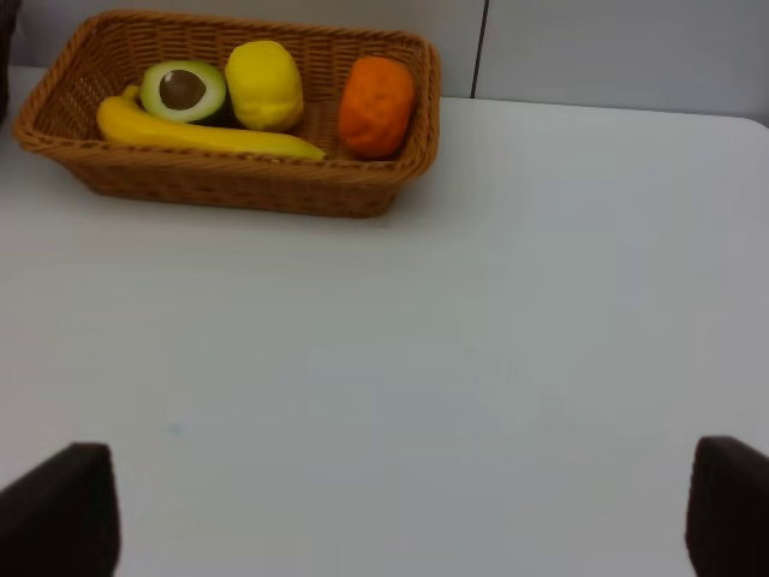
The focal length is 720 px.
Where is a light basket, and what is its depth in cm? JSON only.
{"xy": [242, 194], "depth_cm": 53.4}
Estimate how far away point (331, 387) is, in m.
0.45
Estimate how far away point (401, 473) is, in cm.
41.3
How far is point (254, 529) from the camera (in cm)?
38.7
